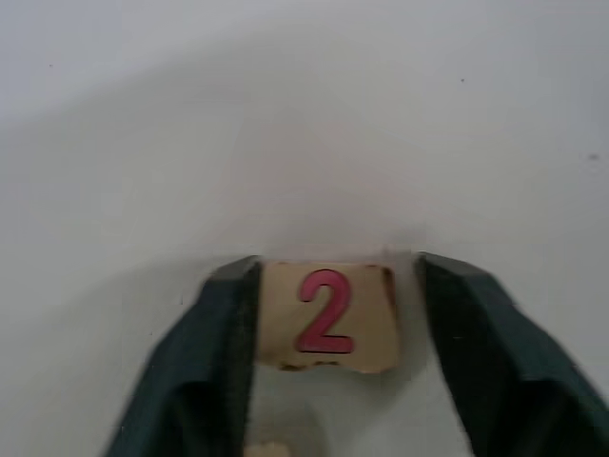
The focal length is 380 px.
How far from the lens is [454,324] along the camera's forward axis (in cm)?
7.6

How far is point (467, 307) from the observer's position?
0.07m

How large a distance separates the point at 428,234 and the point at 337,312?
35 mm

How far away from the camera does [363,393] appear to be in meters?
0.09

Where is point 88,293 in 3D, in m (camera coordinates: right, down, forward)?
(-0.061, 0.019, 0.105)

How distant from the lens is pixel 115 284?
10.6 cm

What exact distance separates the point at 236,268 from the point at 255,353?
0.02m

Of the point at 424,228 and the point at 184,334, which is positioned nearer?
the point at 184,334

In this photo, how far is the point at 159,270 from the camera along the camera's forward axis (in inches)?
4.21

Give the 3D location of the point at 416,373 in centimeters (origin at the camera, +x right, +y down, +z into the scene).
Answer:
(2.8, 3.7, 9.5)

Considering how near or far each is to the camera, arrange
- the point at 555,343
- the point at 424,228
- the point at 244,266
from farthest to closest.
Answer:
the point at 424,228
the point at 244,266
the point at 555,343

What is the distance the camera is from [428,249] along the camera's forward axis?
0.351 ft

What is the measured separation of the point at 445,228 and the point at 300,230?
0.139 feet

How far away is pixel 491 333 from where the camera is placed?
64 mm

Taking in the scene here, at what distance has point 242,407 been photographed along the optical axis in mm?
70

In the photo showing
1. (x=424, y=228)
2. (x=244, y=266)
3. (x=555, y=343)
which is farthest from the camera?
(x=424, y=228)

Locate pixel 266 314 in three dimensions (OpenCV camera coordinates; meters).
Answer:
(-0.010, 0.023, 0.099)

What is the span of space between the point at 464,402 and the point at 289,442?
43mm

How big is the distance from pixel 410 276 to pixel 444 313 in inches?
0.98

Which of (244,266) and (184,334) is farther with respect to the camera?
(244,266)

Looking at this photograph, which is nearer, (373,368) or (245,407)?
(245,407)

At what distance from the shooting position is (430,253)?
0.335 feet
